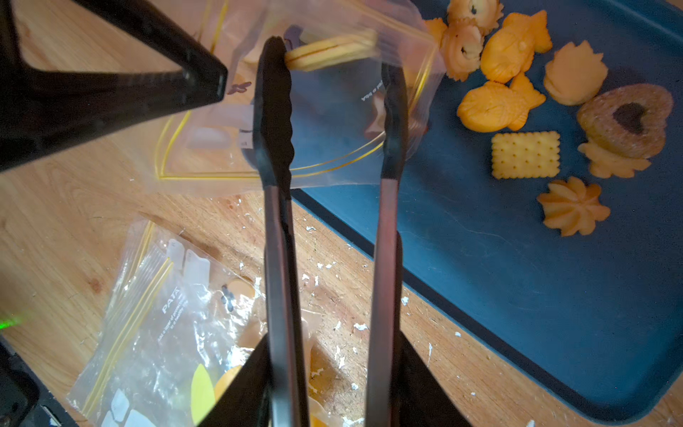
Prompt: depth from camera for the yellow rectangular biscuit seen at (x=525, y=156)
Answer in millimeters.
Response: Looks like 187mm.

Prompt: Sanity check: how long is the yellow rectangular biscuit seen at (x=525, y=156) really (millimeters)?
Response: 49mm end to end.

